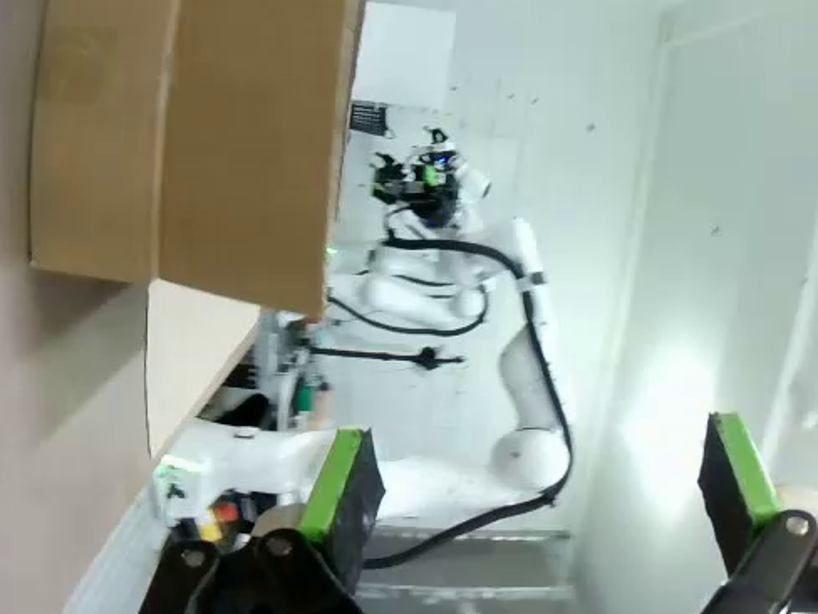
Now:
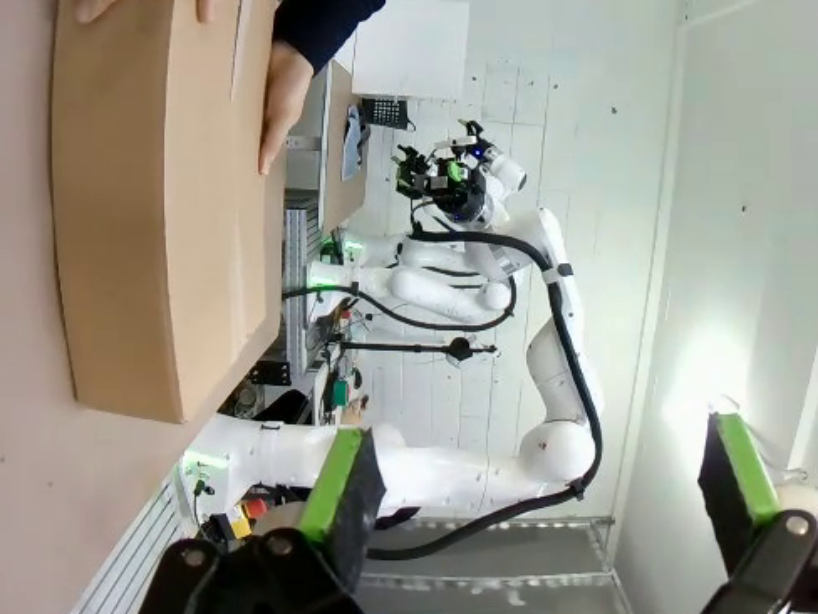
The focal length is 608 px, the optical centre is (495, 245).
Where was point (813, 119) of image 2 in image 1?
[790, 148]
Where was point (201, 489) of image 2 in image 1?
[173, 492]
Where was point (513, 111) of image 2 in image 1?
[492, 124]
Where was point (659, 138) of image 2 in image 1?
[634, 158]
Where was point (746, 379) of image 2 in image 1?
[713, 399]
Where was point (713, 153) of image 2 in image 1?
[687, 175]
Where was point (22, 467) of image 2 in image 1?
[14, 470]
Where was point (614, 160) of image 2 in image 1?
[588, 177]
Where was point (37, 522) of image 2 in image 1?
[27, 526]
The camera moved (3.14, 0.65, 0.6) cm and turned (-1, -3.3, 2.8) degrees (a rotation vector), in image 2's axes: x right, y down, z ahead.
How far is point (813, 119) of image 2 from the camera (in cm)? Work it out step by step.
In image 1: (790, 148)
Lens distortion: too large to triangulate
Depth by eye ≈ 204.4 cm
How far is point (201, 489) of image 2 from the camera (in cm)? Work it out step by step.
In image 1: (173, 492)
Lens distortion: too large to triangulate
Depth by eye ≈ 89.3 cm
